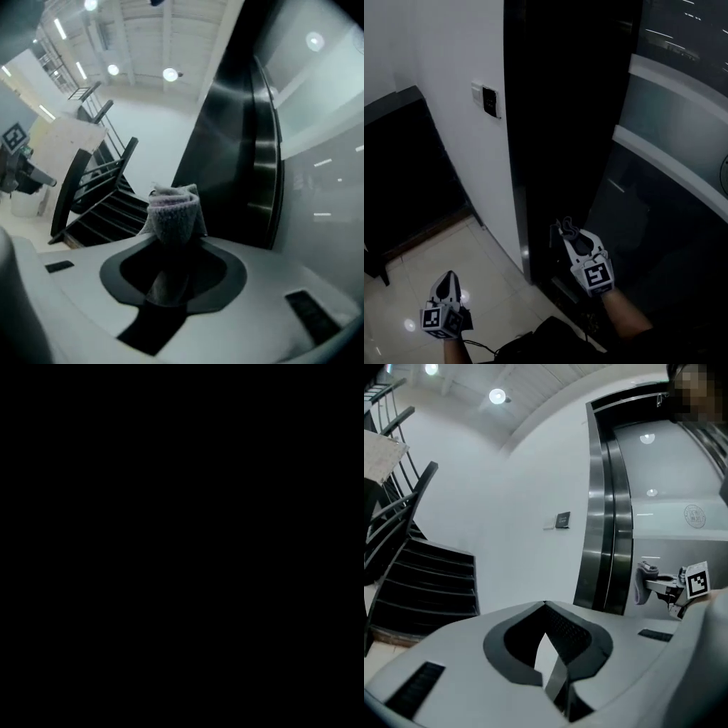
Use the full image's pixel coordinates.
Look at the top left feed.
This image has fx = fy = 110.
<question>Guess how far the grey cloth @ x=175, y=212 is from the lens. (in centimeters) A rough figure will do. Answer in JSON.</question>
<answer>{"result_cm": 8}</answer>
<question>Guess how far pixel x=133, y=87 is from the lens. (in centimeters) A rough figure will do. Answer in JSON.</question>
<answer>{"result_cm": 370}</answer>
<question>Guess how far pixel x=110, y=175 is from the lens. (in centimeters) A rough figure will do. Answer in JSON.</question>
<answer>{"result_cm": 203}</answer>
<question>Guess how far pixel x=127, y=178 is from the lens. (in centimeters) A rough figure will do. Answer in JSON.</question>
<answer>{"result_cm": 317}</answer>
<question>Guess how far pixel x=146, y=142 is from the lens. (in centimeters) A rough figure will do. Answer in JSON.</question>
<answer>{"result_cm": 342}</answer>
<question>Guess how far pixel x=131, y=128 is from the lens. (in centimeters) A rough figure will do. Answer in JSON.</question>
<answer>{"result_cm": 339}</answer>
